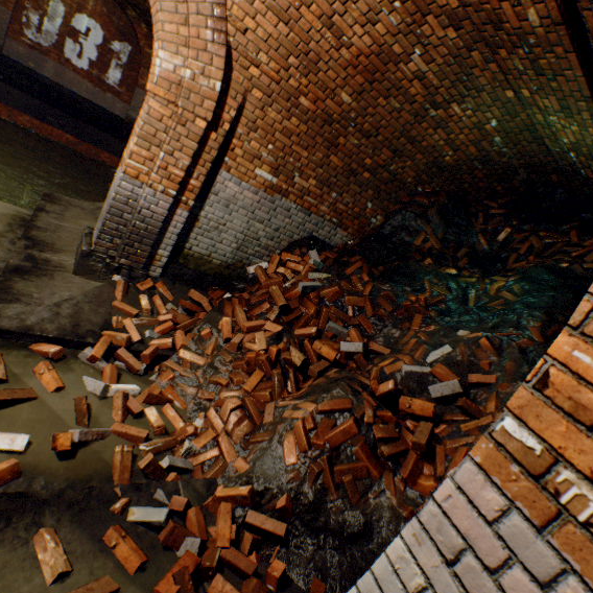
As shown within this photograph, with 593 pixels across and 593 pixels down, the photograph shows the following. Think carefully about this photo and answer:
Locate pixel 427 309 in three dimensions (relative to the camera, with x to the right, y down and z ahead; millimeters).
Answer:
(1746, 171, 4457)

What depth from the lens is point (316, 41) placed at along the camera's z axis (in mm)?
3795

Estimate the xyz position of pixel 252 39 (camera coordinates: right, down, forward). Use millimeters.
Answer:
(-504, -2921, 3742)

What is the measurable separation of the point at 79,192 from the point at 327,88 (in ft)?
48.1

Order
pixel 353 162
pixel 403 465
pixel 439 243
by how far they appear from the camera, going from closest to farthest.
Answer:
1. pixel 403 465
2. pixel 353 162
3. pixel 439 243

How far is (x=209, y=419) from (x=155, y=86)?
12.2 ft

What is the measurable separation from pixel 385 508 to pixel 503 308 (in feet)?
9.79

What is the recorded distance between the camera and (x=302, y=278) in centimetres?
477

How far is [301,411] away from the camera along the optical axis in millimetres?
3098

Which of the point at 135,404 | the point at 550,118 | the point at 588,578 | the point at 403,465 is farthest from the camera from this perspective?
the point at 550,118

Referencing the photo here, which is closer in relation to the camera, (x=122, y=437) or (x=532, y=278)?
(x=122, y=437)

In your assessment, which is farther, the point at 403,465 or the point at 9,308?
the point at 9,308

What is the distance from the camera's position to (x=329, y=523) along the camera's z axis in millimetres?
2623

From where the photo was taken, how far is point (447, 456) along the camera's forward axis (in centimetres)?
286

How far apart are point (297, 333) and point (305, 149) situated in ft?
8.91

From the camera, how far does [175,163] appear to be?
4134 mm

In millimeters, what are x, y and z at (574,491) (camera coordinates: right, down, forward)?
(667, 466, 809)

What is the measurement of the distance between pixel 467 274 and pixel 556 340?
4509mm

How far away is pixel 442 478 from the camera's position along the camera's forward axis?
107 inches

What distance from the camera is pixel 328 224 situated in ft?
19.4

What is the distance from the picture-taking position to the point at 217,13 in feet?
11.5

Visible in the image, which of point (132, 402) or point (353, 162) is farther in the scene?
point (353, 162)

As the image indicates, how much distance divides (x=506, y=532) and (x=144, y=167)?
4656 mm
